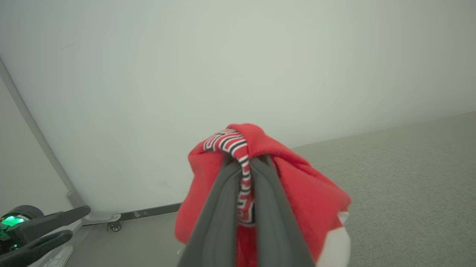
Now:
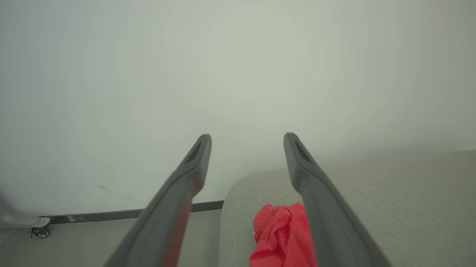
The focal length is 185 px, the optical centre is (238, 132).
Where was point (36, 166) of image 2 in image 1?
[111, 170]
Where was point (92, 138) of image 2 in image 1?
[155, 143]
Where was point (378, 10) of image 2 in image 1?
[372, 9]
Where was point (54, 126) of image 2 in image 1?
[127, 135]
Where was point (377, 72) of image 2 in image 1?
[382, 59]
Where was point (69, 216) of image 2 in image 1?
[135, 212]
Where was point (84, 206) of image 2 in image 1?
[147, 202]
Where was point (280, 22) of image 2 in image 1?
[292, 32]
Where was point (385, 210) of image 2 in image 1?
[393, 156]
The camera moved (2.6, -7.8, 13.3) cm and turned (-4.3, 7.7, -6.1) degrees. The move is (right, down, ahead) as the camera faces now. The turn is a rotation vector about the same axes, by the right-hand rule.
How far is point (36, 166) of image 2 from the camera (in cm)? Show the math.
Same point in image 1: (111, 170)
Lens distortion: too large to triangulate
Estimated depth ≈ 63.9 cm
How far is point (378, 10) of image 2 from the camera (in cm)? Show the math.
Same point in image 1: (372, 9)
Lens distortion: too large to triangulate
Estimated depth ≈ 48.0 cm
